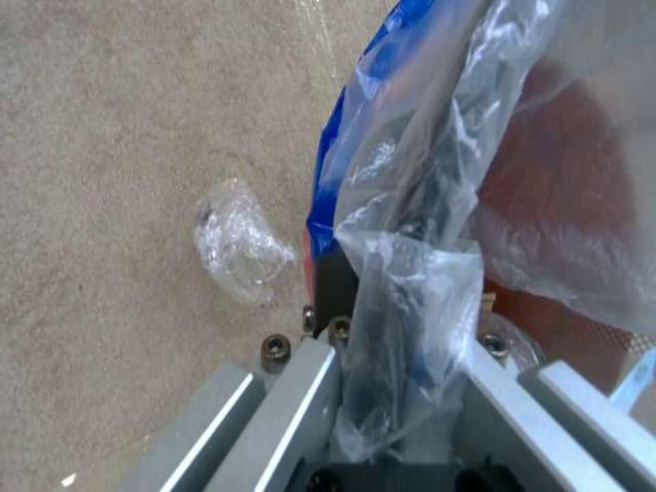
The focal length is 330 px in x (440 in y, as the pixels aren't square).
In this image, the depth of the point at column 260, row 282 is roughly 15.5 inches.
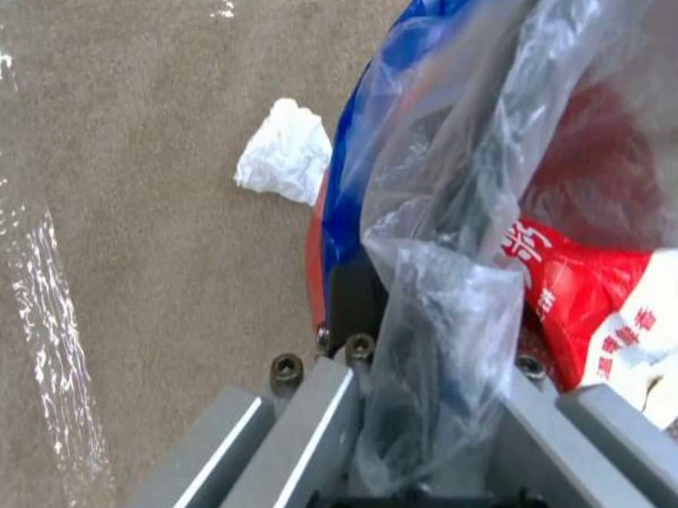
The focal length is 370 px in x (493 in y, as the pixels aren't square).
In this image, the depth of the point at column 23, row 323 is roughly 14.1 inches.
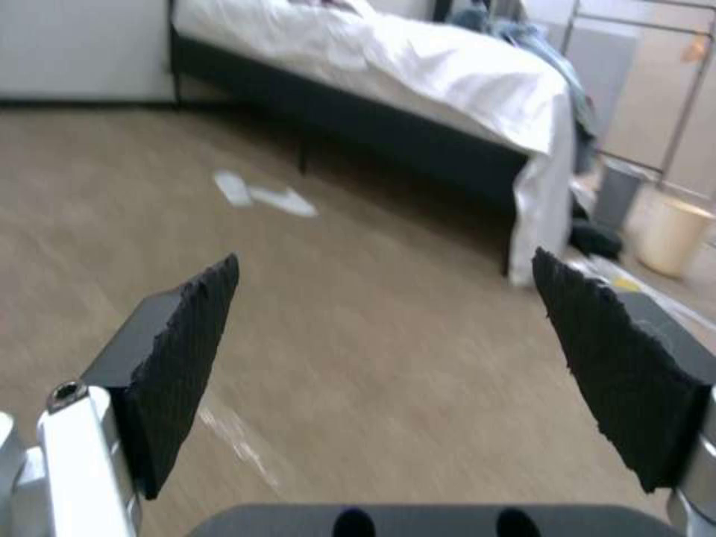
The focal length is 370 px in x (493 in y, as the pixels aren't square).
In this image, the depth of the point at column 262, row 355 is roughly 30.2 inches.
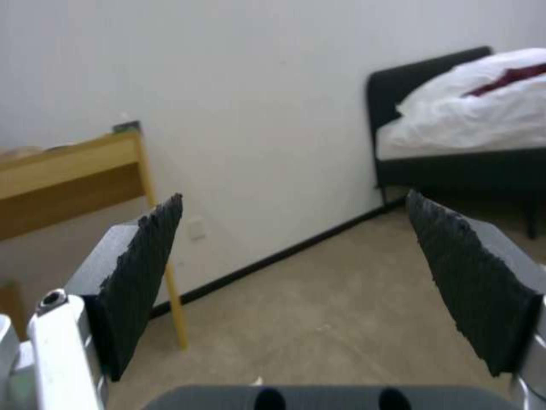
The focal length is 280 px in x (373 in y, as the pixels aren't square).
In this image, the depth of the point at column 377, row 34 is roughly 85.3 inches.
